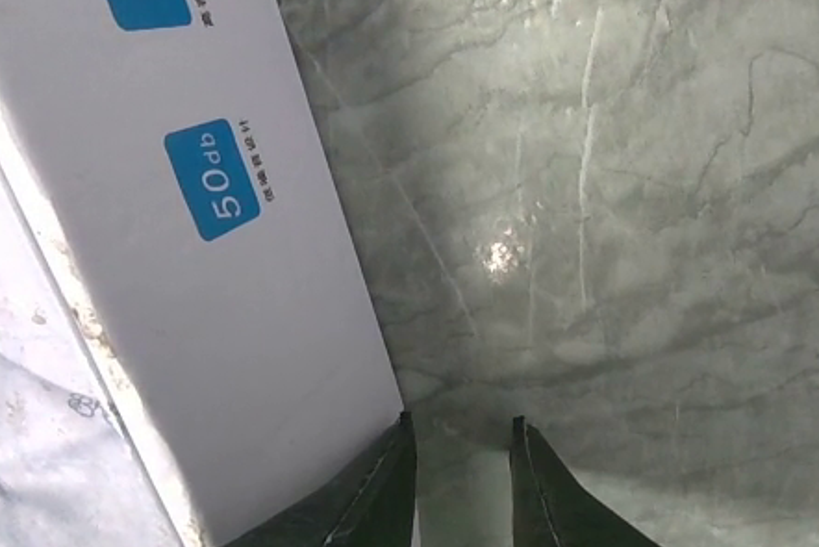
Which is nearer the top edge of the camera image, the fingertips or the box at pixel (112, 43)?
The box at pixel (112, 43) is closer to the top edge than the fingertips.
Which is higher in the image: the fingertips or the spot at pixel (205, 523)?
In the image, the fingertips appear higher than the spot at pixel (205, 523).
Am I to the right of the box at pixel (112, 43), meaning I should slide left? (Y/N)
Y.
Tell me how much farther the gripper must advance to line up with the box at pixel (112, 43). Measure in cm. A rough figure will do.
Around 1 centimeter.
